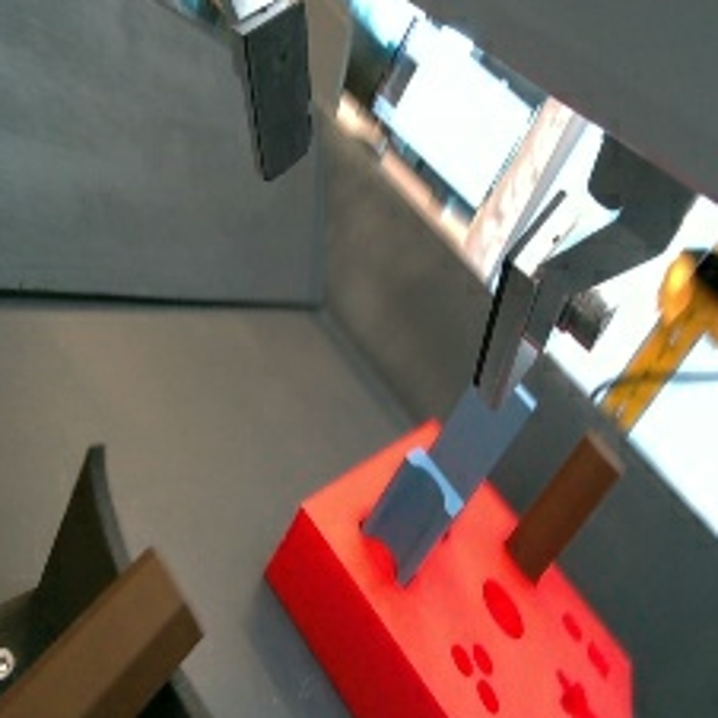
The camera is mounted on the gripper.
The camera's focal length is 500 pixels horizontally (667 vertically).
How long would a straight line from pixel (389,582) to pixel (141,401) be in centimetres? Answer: Approximately 19.1 cm.
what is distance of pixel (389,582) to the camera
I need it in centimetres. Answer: Close to 30.0 cm.
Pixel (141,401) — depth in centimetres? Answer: Looks like 34.2 cm.
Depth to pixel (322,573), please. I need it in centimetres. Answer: It's about 29.4 cm away.
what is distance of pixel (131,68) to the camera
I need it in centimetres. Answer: Somewhere near 41.0 cm.
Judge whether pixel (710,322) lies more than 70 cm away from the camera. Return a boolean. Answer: false
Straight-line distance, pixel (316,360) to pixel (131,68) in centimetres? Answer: ~26.8 cm
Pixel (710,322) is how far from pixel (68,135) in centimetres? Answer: Somewhere around 60.8 cm.
